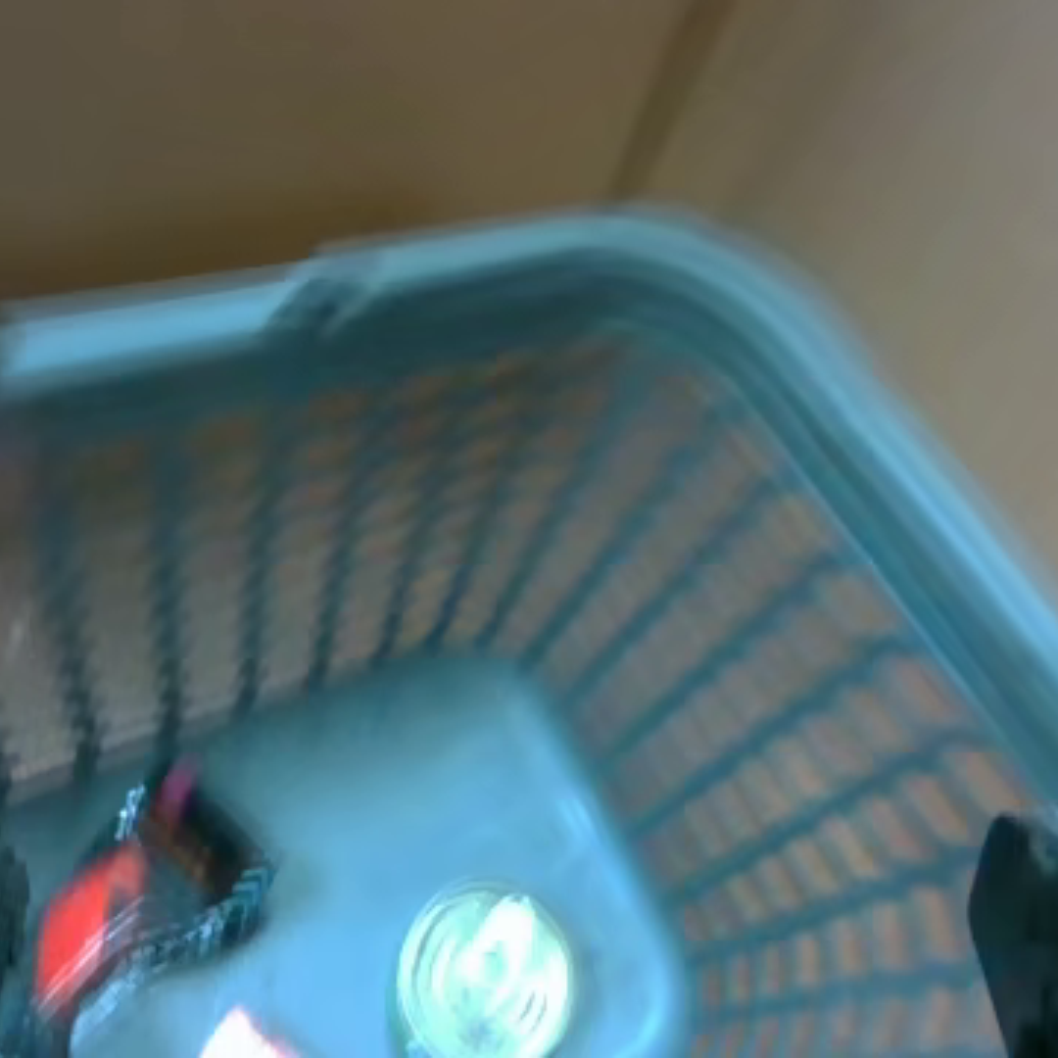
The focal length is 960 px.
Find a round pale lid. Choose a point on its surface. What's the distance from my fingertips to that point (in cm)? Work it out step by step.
Where the fingertips would meet: at (488, 868), depth ≈ 9.5 cm
Round pale lid: at (489, 956), depth ≈ 43.1 cm
Forward = object depth - fingertip depth = 43.1 - 9.5 = 33.6 cm
Right of the fingertips ≈ -0.3 cm
Down from the fingertips ≈ 15.9 cm
Straight-line distance = √(forward² + right² + down²) = √(33.6² + (-0.3)² + 15.9²) = 37.2 cm
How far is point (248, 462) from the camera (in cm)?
29.8
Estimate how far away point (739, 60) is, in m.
0.561
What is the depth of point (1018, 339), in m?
0.546
